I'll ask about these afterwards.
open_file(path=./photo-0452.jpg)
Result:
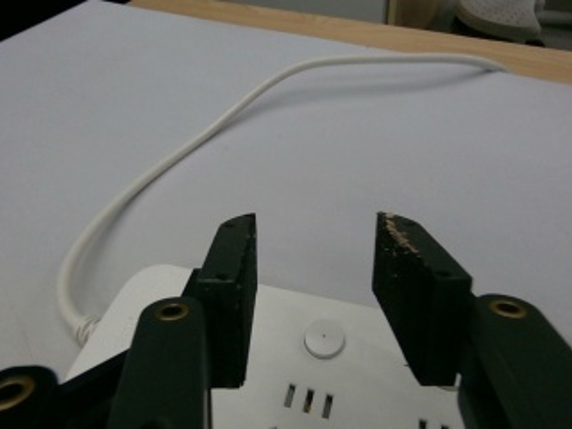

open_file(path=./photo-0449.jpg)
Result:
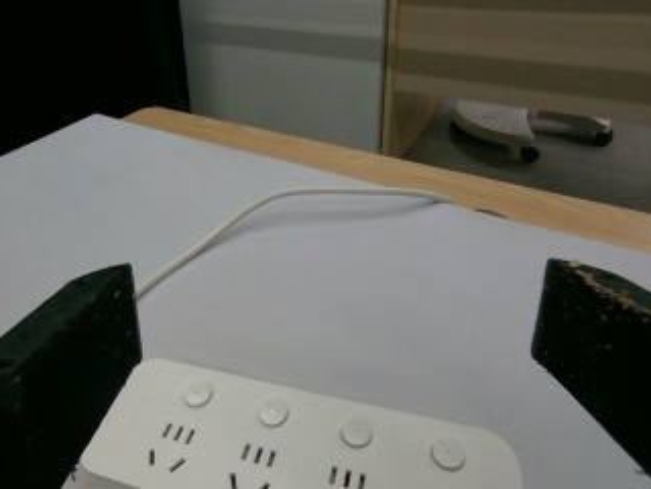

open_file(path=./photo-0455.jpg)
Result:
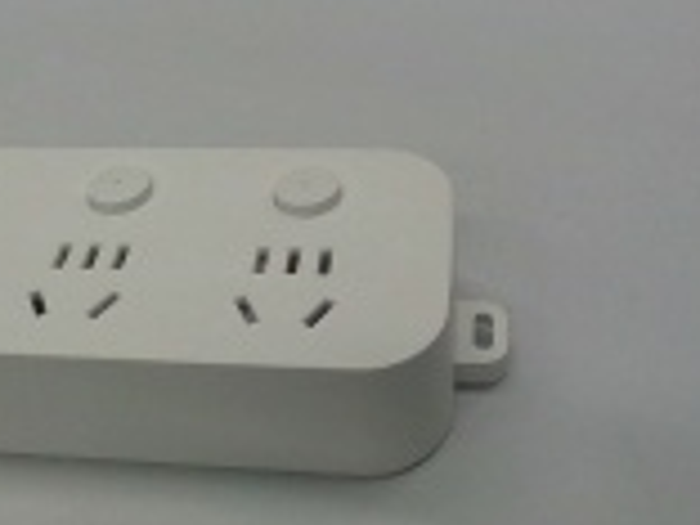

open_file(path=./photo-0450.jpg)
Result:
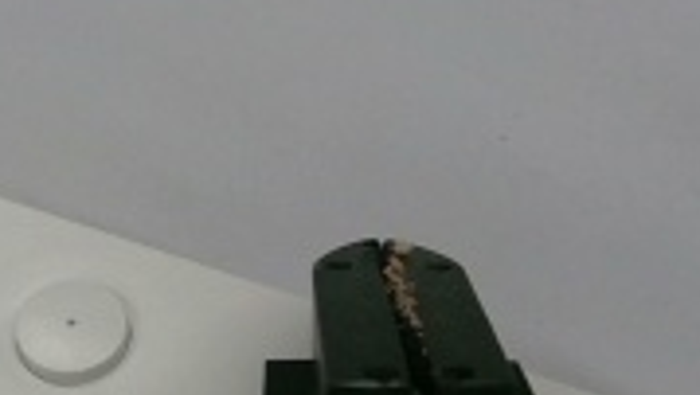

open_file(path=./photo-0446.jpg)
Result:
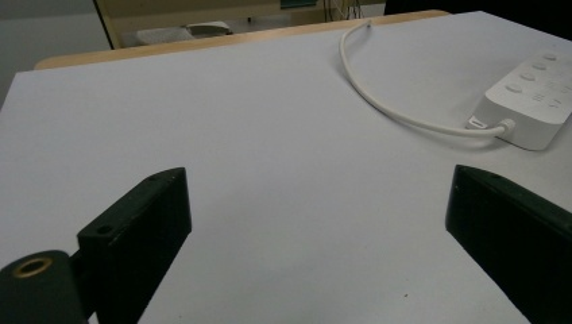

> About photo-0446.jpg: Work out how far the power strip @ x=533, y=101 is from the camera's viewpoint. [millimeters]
277 millimetres
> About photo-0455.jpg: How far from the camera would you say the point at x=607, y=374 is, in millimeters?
207 millimetres
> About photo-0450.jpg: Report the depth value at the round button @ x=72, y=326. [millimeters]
107 millimetres
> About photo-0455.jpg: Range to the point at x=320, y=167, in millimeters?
215 millimetres
